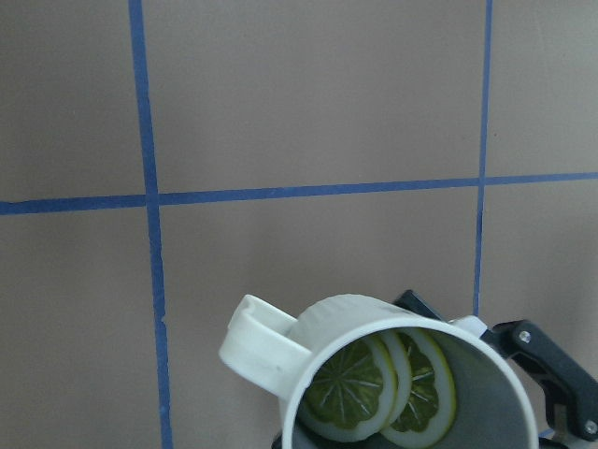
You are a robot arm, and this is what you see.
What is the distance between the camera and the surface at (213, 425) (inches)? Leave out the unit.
16.1
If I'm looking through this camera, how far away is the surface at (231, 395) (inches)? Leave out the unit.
16.3
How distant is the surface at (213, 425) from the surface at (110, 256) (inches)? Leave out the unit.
7.4
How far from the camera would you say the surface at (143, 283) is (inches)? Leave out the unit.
14.3
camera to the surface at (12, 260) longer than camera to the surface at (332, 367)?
Yep.
